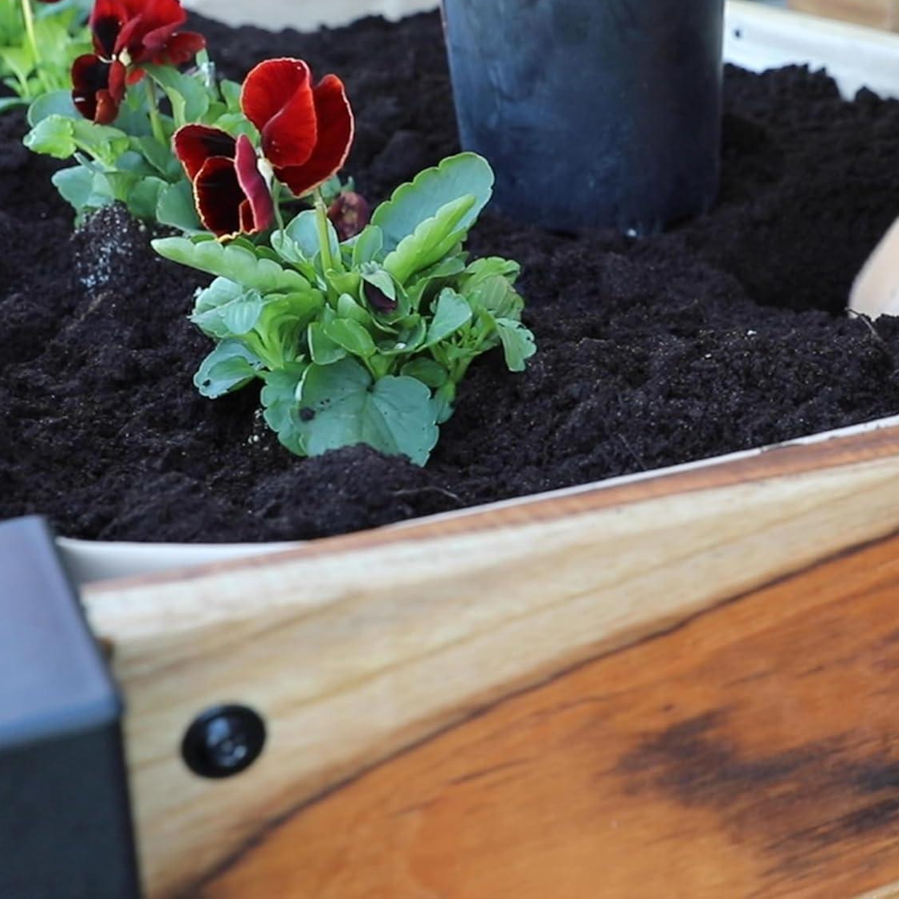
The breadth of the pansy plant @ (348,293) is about one hundred forty-nine millimetres.
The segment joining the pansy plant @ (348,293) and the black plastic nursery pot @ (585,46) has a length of three hundred nine millimetres.
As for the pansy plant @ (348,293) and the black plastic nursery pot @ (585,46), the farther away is the black plastic nursery pot.
